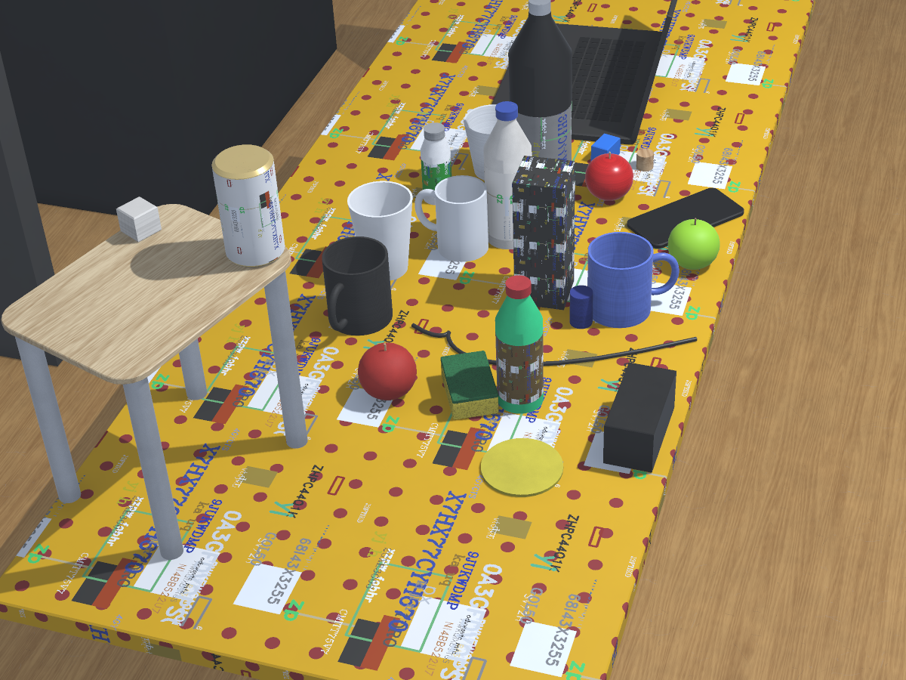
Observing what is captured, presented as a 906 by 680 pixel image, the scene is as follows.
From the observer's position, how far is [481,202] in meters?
2.154

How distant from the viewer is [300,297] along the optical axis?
2.152 m

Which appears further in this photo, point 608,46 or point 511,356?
point 608,46

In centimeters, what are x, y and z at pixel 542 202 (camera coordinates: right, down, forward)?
(11.4, -17.4, 200.6)

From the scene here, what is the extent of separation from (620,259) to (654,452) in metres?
0.348

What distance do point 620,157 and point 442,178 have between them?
25.8cm

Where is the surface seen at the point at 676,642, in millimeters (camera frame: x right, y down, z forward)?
(365, 495, 2587)

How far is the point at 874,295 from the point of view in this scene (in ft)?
10.796

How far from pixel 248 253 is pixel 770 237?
1.976 meters

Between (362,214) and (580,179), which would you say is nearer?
(362,214)

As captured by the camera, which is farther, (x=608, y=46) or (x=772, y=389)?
(x=772, y=389)

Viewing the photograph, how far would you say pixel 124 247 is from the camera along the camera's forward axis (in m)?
1.782

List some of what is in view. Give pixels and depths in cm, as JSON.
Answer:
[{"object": "mug", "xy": [624, 278], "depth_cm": 202.0}, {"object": "bottle", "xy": [519, 349], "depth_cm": 188.2}]

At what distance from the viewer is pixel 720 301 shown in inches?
83.03

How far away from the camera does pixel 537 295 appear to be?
210.0 cm

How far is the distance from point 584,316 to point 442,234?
254 mm

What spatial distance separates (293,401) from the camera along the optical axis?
1867 millimetres

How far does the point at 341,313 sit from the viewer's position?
2.064 meters
